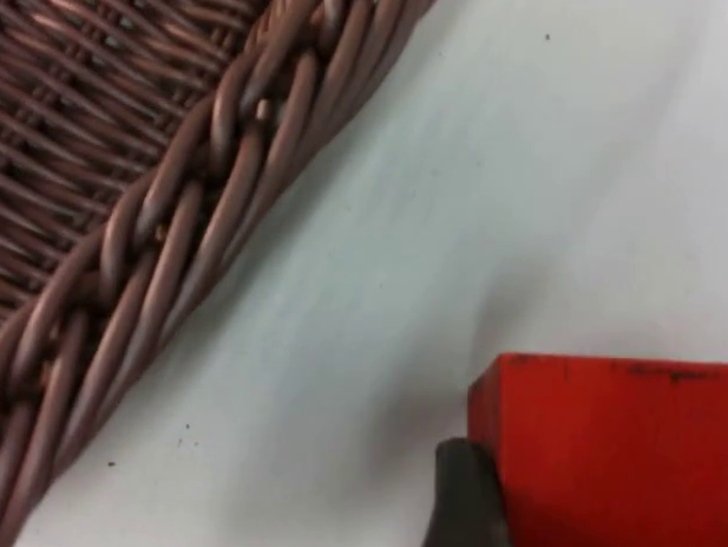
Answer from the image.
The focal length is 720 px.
Q: For the spot at (354, 132) and the spot at (572, 359), which is farther from the camera?
A: the spot at (354, 132)
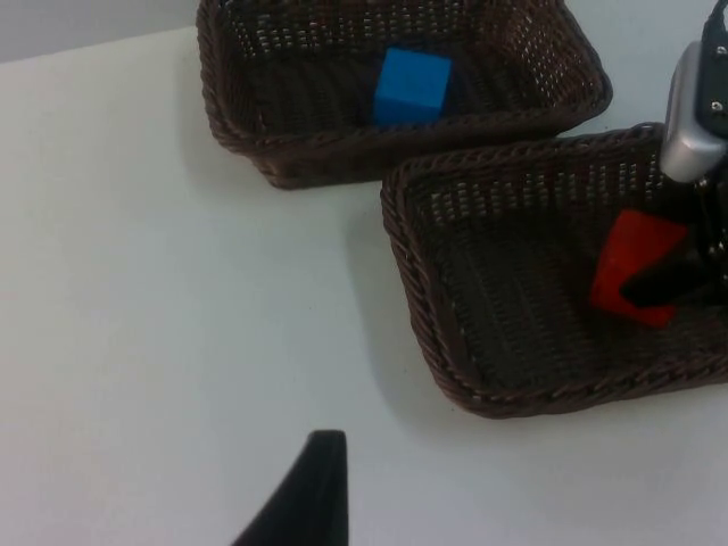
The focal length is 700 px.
Q: For the spot at (31, 498) and the spot at (692, 319), which is farther from the camera?
A: the spot at (692, 319)
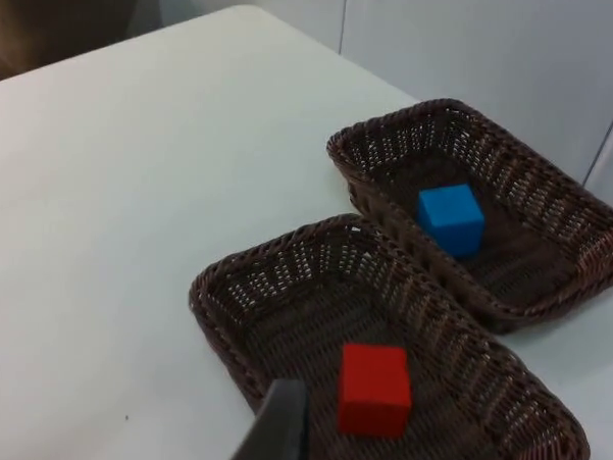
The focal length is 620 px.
Q: For the spot at (175, 417) and the spot at (96, 86), which is farther from the camera?
A: the spot at (96, 86)
